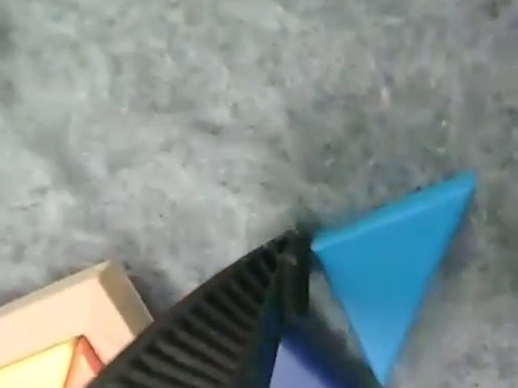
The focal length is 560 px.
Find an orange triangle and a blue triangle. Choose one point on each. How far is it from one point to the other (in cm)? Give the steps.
Orange triangle: at (85, 366), depth ≈ 12.0 cm
Blue triangle: at (379, 260), depth ≈ 11.5 cm
Gap in the image plane ≈ 6.6 cm
Depth gap = 12.0 - 11.5 = 0.5 cm
Total distance = √(gap in the image plane² + depth gap²) = √(6.6² + 0.5²) = 6.6 cm
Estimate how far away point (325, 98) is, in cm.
11.1
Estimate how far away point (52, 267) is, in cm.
12.5
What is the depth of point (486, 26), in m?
0.106
